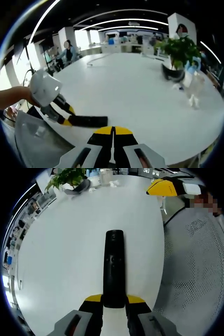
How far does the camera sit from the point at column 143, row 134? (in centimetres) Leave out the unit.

17.5

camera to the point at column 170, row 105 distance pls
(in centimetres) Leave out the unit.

23.2

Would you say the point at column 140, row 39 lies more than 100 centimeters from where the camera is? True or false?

true

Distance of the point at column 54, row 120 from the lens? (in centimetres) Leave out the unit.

14.7

